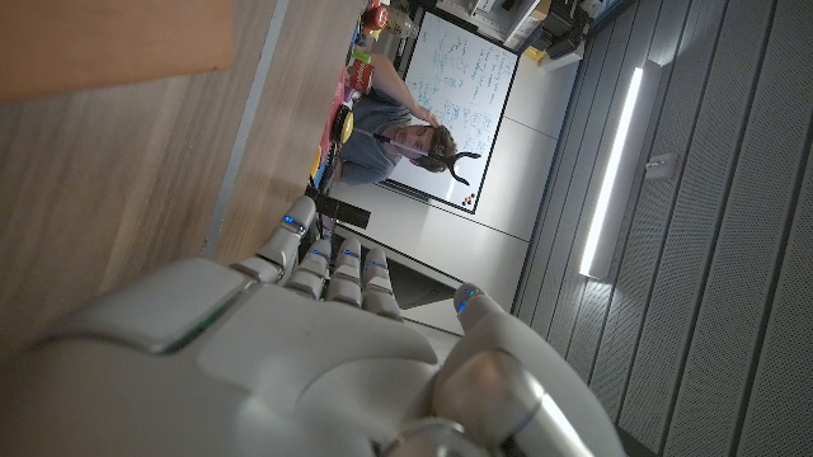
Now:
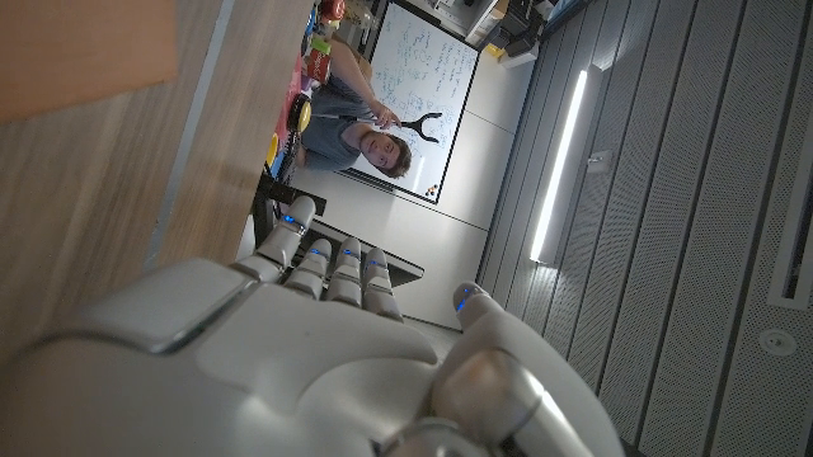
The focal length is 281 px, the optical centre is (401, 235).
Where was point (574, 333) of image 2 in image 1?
[635, 358]
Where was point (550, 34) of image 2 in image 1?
[597, 33]
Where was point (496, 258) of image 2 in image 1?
[538, 271]
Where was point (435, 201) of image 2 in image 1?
[472, 210]
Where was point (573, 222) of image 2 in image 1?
[630, 233]
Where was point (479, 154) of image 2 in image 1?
[519, 161]
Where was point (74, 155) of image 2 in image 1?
[118, 170]
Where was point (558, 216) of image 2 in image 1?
[611, 226]
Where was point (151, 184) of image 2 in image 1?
[201, 201]
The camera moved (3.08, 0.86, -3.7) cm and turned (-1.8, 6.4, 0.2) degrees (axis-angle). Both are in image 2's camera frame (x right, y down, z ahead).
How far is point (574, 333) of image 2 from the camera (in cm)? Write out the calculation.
Match in image 1: (635, 358)
Lens distortion: small, but non-square pixels can throw off triangulation
Depth ≈ 155.1 cm
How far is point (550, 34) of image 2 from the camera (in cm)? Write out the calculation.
Match in image 1: (597, 33)
Lens distortion: small, but non-square pixels can throw off triangulation
Depth ≈ 252.3 cm
